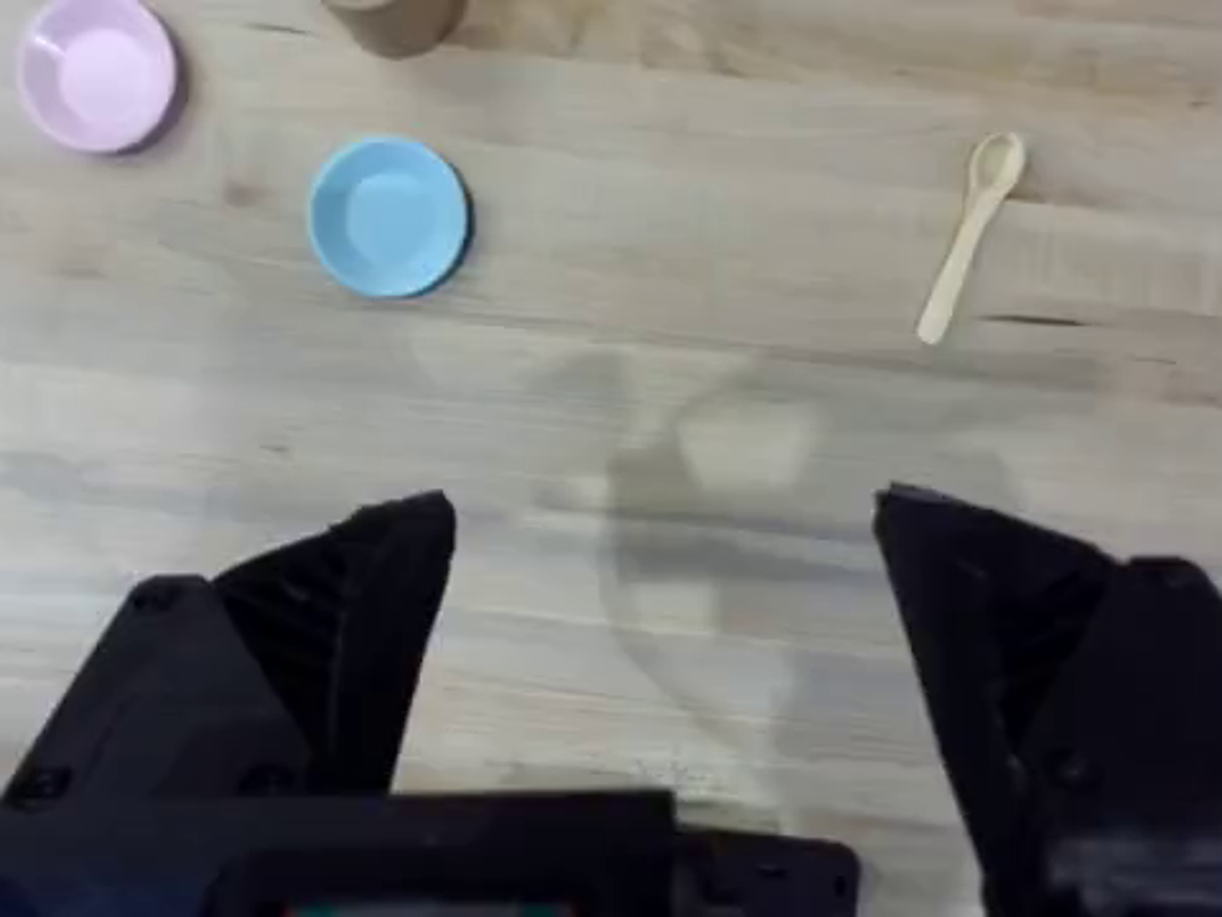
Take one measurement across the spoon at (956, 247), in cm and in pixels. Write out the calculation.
Physical size ≈ 11.0 cm
Opposite edges: (914, 335), (1012, 133)
Size in the image = √((1012 - 914)² + (335 - 133)²) = 225 px
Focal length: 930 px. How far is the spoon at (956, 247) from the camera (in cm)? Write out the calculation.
Depth = focal length · physical size / size in the image = 930 · 11.0 / 225 = 45.5 cm
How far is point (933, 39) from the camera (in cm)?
46.1
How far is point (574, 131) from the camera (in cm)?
46.6
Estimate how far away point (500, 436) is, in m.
0.47
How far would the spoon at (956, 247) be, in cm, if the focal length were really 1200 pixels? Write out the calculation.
Depth = focal length · physical size / size in the image = 1200 · 11.0 / 225 = 58.7 cm
